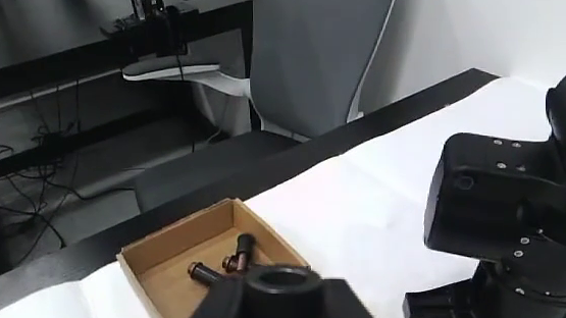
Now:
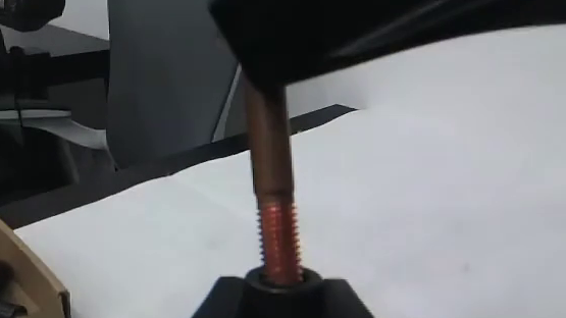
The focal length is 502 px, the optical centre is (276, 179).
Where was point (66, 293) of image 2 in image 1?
[309, 266]
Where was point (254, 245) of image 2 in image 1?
[423, 225]
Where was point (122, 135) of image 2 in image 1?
[265, 87]
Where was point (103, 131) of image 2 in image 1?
[246, 82]
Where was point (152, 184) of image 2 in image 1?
[328, 164]
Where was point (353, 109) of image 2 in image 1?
[495, 76]
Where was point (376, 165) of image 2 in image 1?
hidden
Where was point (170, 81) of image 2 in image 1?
[314, 42]
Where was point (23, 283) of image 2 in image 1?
[264, 249]
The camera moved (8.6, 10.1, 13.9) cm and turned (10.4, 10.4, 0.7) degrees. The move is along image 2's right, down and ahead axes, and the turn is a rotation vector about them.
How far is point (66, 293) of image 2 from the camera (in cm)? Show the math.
Match in image 1: (309, 266)
Lens distortion: small
With the camera's turn undone = (309, 266) rotated by (-10.4, -10.4, -0.7) degrees = (218, 365)
Parallax in x = 218 - 66 = 152 px
Pixels from centre = 218 - 276 = -58 px
Depth = (focal length * move right - pixels from centre * move ahead) / parallax = (502 * 8.6 - (-58) * 13.9) / 152 = (4317.2 - (-806.2)) / 152 = 5123.4 / 152 = 33.7 cm
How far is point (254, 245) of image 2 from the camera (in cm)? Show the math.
Match in image 1: (423, 225)
Lens distortion: small
With the camera's turn undone = (423, 225) rotated by (-10.4, -10.4, -0.7) degrees = (332, 315)
Parallax in x = 332 - 254 = 78 px
Pixels from centre = 332 - 276 = 56 px
Depth = (focal length * move right - pixels from centre * move ahead) / parallax = (502 * 8.6 - 56 * 13.9) / 78 = (4317.2 - 778.4) / 78 = 3538.8 / 78 = 45.4 cm
